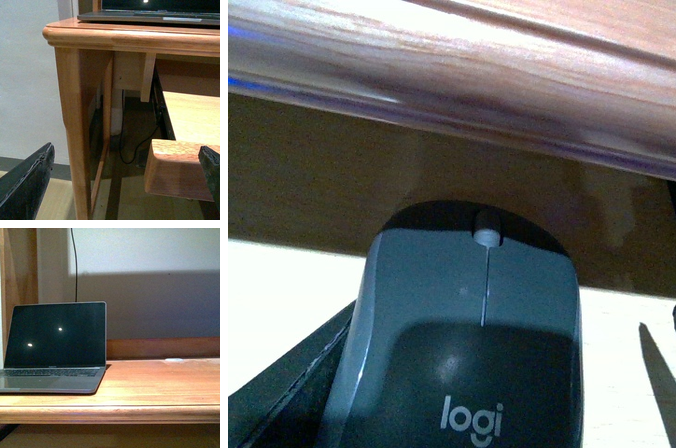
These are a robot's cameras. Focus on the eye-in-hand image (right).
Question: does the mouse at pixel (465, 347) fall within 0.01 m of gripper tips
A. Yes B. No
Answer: B

